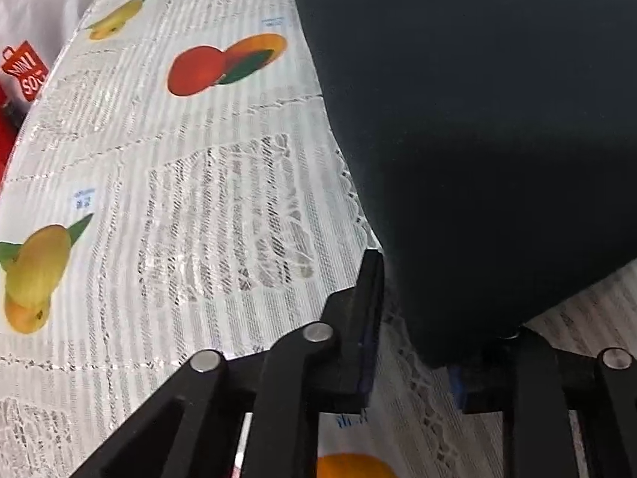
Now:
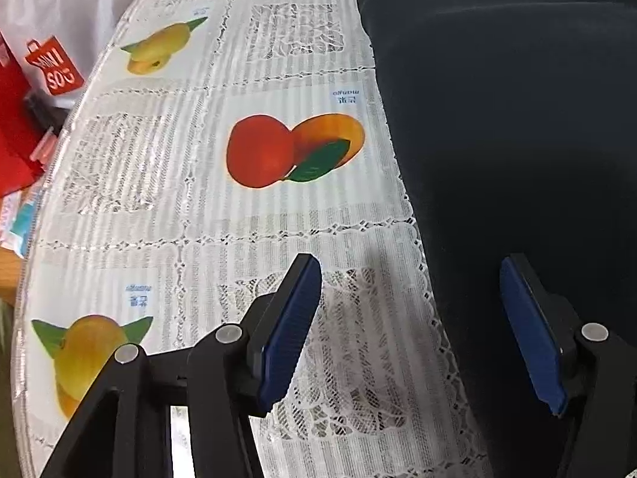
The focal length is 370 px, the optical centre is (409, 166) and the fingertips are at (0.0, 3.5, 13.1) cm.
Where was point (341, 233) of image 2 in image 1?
[259, 111]
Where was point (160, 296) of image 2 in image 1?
[101, 194]
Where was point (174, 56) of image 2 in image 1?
[129, 22]
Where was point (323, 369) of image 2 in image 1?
[233, 224]
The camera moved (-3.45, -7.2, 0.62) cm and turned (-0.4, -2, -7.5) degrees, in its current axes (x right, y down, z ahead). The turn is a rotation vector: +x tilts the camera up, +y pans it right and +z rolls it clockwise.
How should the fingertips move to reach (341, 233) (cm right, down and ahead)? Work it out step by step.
Match in image 1: (259, 111)
Lens distortion: small
Corrected for the turn = (259, 111) rotated by (0.4, 2, 7.5) degrees = (282, 91)
Disparity in y = 91 - 233 = -142 px
Pixels from centre = 91 - 166 = -75 px
Depth = (focal length * move down - pixels from centre * move ahead) / disparity = (370 * (-7.2) - (-75) * 0.62) / (-142) = (-2664 - (-46.5)) / (-142) = -2617.5 / (-142) = 18.4 cm
Right of the camera = (x - centre x) * depth / focal length = (341 - 409) * 18.4 / 370 = -3.4 cm
Down from the camera = (y - centre y) * depth / focal length = (233 - 166) * 18.4 / 370 = 3.3 cm
Offset = (right, down, depth) - fingertips = (-3.4, 3.3, 18.4) - (0.0, 3.5, 13.1) = (-3.4, -0.2, 5.3) cm
Is that point where the fingertips would close? no
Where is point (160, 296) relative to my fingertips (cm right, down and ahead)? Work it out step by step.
Match in image 1: (101, 194)
Lens distortion: too large to triangulate
Depth by eye ≈ 14.3 cm
Right of the camera ≈ -12.2 cm
Down from the camera ≈ 6.4 cm
Offset = (right, down, depth) - fingertips = (-12.2, 6.4, 14.3) - (0.0, 3.5, 13.1) = (-12.2, 2.9, 1.2) cm
Is that point where the fingertips would close? no
